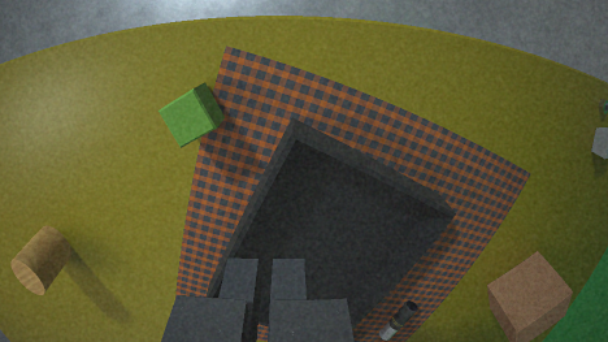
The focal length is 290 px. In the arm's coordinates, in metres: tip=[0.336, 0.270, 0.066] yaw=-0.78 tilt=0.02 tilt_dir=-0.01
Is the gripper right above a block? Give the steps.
Block: at (192, 115)
Spot straight below the gripper: (274, 169)
Offset right in the image ≈ -0.040 m
Offset up in the image ≈ 0.042 m
Image right, in the arm's axes = (cos(yaw), sin(yaw)) = (cos(-0.78), sin(-0.78)) = (0.711, -0.703)
Image up, in the arm's axes = (-sin(yaw), cos(yaw)) = (0.703, 0.711)
Move = offset right × image right + offset up × image up = -0.040 × (0.711, -0.703) + 0.042 × (0.703, 0.711) = (0.001, 0.058) m
Goal = tip + move = (0.336, 0.270) + (0.001, 0.058) = (0.337, 0.328) m
Distance to move = √(0.001² + 0.058²) = 0.058 m
Lined up (within 0.02 m)? 0.058 ≥ 0.02, so no
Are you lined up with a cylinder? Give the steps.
Cylinder: at (42, 260)
Spot straight below the gripper: (274, 169)
Offset right in the image ≈ -0.203 m
Offset up in the image ≈ -0.065 m
Image right, in the arm's axes = (cos(yaw), sin(yaw)) = (cos(-0.78), sin(-0.78)) = (0.711, -0.703)
Image up, in the arm's axes = (-sin(yaw), cos(yaw)) = (0.703, 0.711)
Move = offset right × image right + offset up × image up = -0.203 × (0.711, -0.703) + (-0.065) × (0.703, 0.711) = (-0.190, 0.096) m
Goal = tip + move = (0.336, 0.270) + (-0.190, 0.096) = (0.146, 0.366) m
Distance to move = √((-0.190)² + 0.096²) = 0.213 m
Lined up (within 0.02 m)? 0.213 ≥ 0.02, so no
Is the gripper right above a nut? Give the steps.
Nut: at (603, 105)
Spot straight below the gripper: (274, 169)
Offset right in the image ≈ 0.302 m
Offset up in the image ≈ 0.062 m
Image right, in the arm's axes = (cos(yaw), sin(yaw)) = (cos(-0.78), sin(-0.78)) = (0.711, -0.703)
Image up, in the arm's axes = (-sin(yaw), cos(yaw)) = (0.703, 0.711)
Move = offset right × image right + offset up × image up = 0.302 × (0.711, -0.703) + 0.062 × (0.703, 0.711) = (0.258, -0.168) m
Goal = tip + move = (0.336, 0.270) + (0.258, -0.168) = (0.594, 0.102) m
Distance to move = √(0.258² + (-0.168)²) = 0.308 m
Lined up (within 0.02 m)? 0.308 ≥ 0.02, so no
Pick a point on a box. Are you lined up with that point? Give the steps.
Box: at (529, 299)
Spot straight below the gripper: (274, 169)
Offset right in the image ≈ 0.241 m
Offset up in the image ≈ -0.126 m
Image right, in the arm's axes = (cos(yaw), sin(yaw)) = (cos(-0.78), sin(-0.78)) = (0.711, -0.703)
Image up, in the arm's axes = (-sin(yaw), cos(yaw)) = (0.703, 0.711)
Move = offset right × image right + offset up × image up = 0.241 × (0.711, -0.703) + (-0.126) × (0.703, 0.711) = (0.083, -0.259) m
Goal = tip + move = (0.336, 0.270) + (0.083, -0.259) = (0.419, 0.011) m
Distance to move = √(0.083² + (-0.259)²) = 0.272 m
Lined up (within 0.02 m)? 0.272 ≥ 0.02, so no
